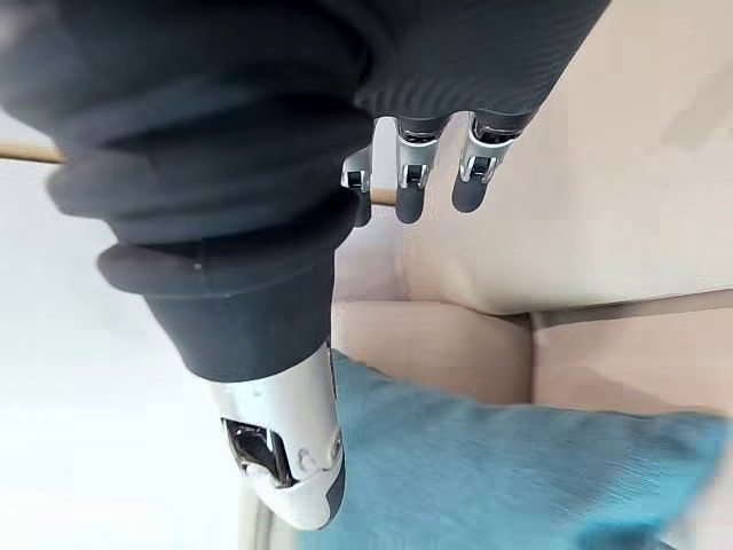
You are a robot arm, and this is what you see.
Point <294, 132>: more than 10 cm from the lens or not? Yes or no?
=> No.
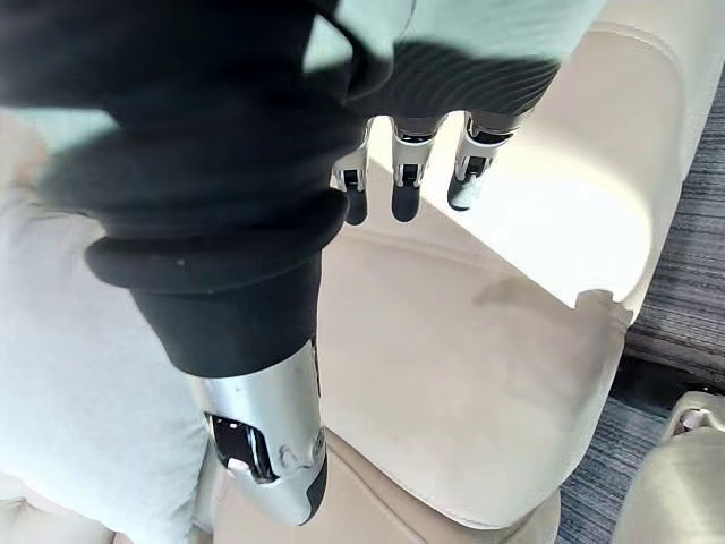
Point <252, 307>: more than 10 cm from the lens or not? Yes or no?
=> No.
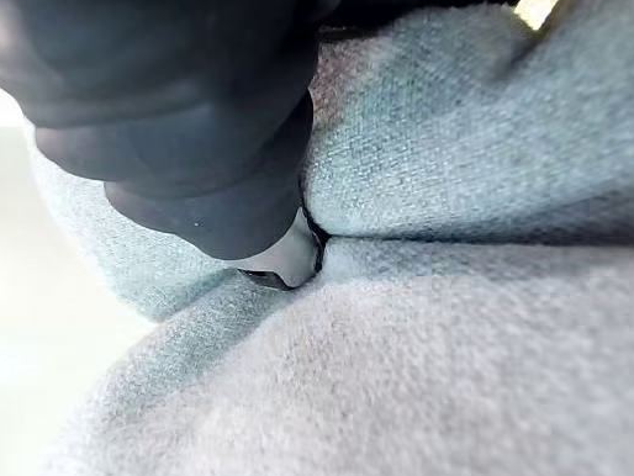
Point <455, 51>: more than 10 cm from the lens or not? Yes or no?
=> No.
